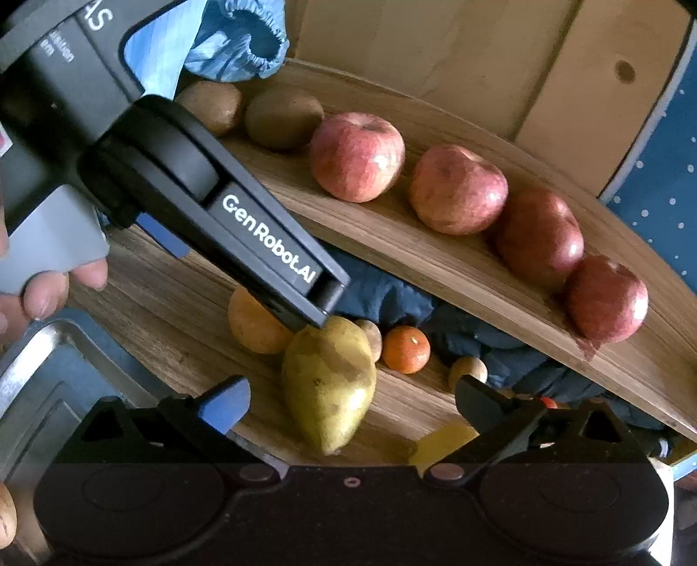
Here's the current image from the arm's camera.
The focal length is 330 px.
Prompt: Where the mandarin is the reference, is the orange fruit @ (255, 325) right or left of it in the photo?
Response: left

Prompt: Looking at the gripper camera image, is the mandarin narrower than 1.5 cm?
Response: nope

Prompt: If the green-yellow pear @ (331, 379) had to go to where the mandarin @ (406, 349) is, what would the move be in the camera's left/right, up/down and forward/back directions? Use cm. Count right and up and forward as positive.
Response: 4.5, 0.6, 5.7

